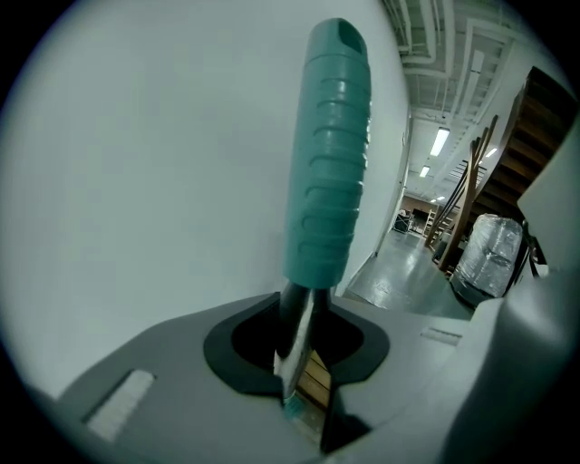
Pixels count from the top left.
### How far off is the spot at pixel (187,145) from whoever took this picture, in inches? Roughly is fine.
4 inches

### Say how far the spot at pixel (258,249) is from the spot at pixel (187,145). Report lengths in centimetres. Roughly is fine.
17 centimetres

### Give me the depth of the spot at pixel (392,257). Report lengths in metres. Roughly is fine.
1.73 metres

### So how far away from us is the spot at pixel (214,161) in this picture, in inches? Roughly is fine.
5 inches

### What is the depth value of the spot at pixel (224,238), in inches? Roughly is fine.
7 inches

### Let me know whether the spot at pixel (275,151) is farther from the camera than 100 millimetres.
yes

